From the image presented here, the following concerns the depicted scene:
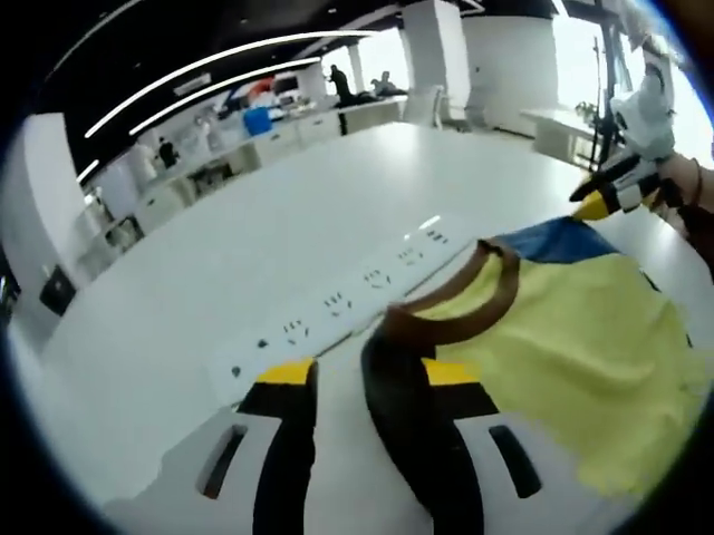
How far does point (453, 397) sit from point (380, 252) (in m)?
0.18

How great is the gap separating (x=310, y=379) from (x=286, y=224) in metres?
0.27

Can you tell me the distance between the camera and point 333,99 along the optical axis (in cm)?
220.0

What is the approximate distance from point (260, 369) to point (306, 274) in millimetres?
106

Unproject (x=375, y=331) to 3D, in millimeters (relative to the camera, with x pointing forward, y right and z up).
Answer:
(163, 7, -48)

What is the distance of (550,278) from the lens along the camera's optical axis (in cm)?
17.4

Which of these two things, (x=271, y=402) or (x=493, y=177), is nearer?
(x=271, y=402)

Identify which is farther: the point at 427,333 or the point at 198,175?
the point at 198,175

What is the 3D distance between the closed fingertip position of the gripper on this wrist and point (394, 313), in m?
0.05

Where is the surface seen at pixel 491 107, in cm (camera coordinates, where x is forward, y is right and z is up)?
(346.2, 249.2, 309.4)

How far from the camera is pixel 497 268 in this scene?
19.3 centimetres

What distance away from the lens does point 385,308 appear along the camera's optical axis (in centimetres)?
18.9

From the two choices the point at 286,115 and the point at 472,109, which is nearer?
the point at 472,109

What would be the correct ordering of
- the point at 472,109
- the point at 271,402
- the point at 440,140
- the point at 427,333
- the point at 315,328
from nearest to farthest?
the point at 271,402 < the point at 427,333 < the point at 315,328 < the point at 440,140 < the point at 472,109

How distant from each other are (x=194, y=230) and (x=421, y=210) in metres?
0.42

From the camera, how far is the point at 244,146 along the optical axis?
69.77 inches

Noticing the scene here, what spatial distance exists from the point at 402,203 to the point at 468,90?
440.4cm

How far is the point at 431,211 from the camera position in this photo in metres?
0.29

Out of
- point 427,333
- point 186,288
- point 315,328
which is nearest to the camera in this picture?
point 427,333

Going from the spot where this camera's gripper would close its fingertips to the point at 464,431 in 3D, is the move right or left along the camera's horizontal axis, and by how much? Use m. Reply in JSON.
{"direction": "right", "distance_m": 0.033}

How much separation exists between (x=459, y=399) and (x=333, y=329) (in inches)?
4.91

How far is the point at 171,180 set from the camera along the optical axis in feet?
4.26

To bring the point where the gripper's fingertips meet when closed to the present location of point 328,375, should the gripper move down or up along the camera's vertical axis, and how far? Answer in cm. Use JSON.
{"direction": "down", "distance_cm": 2.9}

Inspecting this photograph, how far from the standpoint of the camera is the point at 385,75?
3.27m

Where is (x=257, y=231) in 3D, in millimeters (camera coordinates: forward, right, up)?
(322, -161, 47)

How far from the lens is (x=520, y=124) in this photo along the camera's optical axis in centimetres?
321.0

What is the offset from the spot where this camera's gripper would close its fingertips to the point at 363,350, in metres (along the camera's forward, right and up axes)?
(0.029, 0.001, -0.009)
